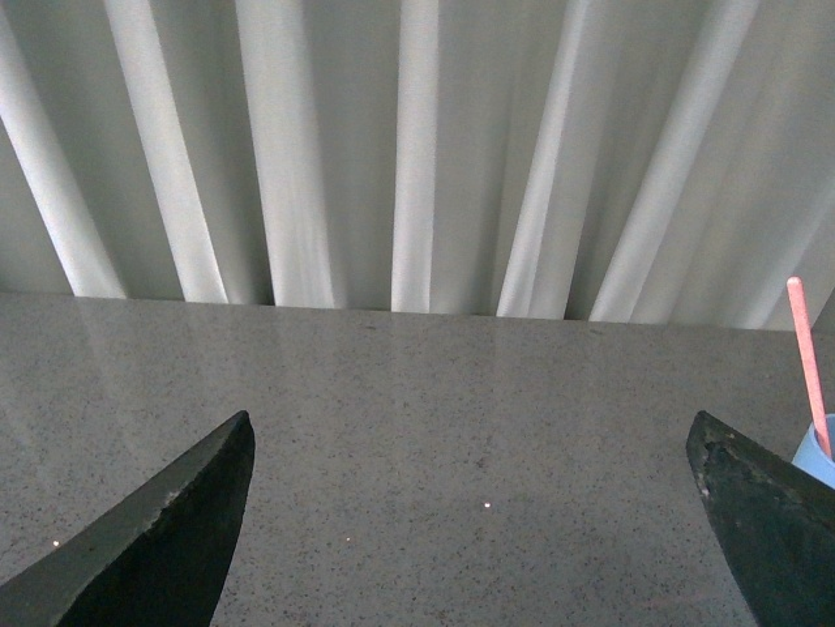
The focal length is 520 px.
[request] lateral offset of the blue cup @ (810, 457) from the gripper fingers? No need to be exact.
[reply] Right by 25 centimeters.
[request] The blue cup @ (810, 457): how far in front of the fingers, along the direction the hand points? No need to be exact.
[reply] 17 centimeters.
